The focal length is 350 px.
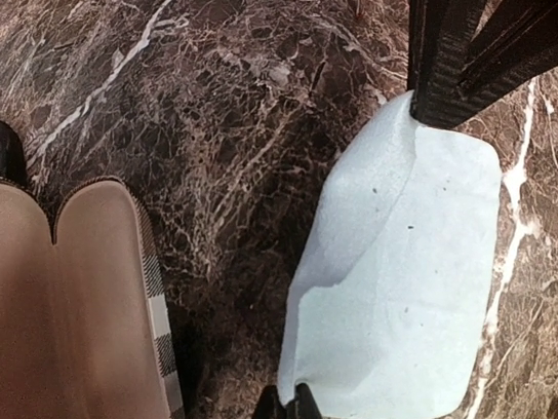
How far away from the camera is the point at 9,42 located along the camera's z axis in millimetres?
188

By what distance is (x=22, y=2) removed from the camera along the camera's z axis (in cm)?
19.4

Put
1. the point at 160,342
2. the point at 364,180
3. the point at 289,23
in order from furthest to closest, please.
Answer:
the point at 289,23 → the point at 160,342 → the point at 364,180

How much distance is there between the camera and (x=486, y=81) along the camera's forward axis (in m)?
0.086

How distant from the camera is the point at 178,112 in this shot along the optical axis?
0.553 feet

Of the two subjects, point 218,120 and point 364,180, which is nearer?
point 364,180

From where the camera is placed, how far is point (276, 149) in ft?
0.534

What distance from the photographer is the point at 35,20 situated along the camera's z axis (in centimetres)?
18.9

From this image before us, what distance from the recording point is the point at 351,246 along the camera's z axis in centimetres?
10.5

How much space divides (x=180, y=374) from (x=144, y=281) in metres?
0.055

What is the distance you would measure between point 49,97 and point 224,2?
0.393ft

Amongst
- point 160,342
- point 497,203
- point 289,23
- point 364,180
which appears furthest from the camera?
point 289,23

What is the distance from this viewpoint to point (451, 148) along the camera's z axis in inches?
6.06

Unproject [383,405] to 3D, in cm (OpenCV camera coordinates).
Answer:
(4.8, 9.0, 14.1)

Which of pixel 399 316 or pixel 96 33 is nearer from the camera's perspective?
pixel 399 316

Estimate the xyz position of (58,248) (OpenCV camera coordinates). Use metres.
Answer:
(-0.108, 0.019, 0.149)

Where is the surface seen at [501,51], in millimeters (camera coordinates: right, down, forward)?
(66, -47, 83)

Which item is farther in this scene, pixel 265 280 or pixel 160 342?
pixel 265 280

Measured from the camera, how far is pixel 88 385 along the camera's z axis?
13.9 cm

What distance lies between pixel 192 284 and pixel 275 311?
0.040m

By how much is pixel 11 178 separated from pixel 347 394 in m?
0.198

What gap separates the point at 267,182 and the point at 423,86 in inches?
3.39

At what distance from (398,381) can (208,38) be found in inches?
7.78
